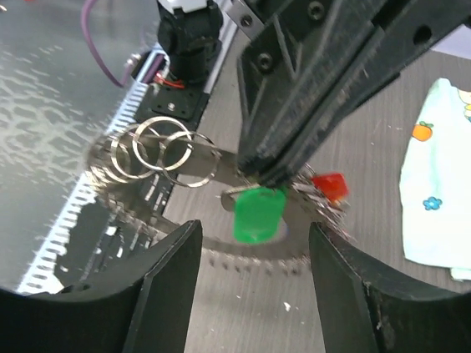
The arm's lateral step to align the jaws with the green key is 0.2 cm to the right.
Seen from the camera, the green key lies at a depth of 14.1 cm.
